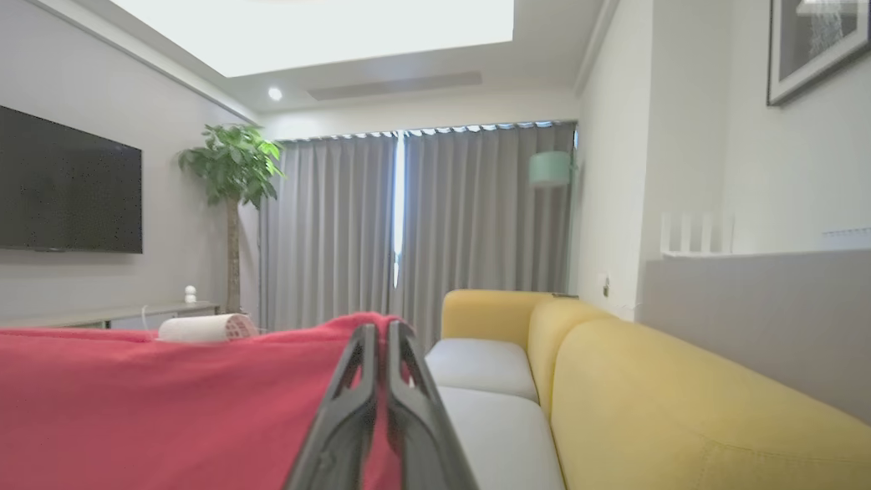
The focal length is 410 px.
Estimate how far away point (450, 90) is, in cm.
342.2
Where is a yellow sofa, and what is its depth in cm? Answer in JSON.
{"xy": [680, 421], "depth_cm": 53.4}
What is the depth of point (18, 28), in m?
2.05
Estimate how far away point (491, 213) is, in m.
3.49
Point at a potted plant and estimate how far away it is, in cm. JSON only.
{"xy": [232, 170], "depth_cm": 318.3}
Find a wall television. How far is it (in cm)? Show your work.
Pixel: (28, 176)
Endpoints: (24, 249), (29, 115)
Span in pixels = √((29 - 24)² + (249 - 115)²) = 134 px
Physical span ≈ 69.7 cm
Distance from the camera = focal length × physical span / span in pixels = 410 × 69.7 / 134 = 213.3 cm
